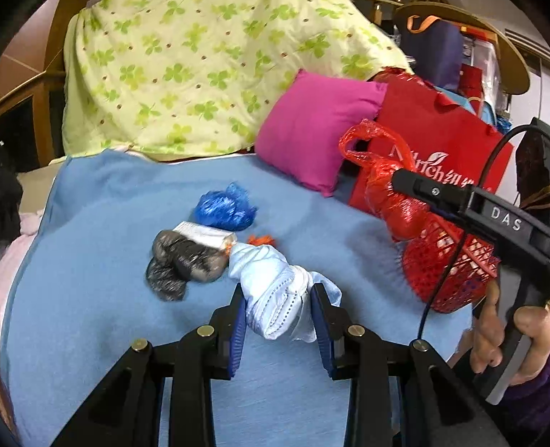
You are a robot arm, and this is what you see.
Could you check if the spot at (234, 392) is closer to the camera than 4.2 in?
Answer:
No.
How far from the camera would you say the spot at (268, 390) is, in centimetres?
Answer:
It's about 17.2 cm away.
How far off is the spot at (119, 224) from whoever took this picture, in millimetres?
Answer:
359 mm or so.
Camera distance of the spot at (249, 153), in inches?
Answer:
I'd say 35.1 in.
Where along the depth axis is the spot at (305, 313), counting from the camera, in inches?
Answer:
4.4 in.
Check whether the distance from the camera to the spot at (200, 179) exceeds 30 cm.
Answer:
Yes.
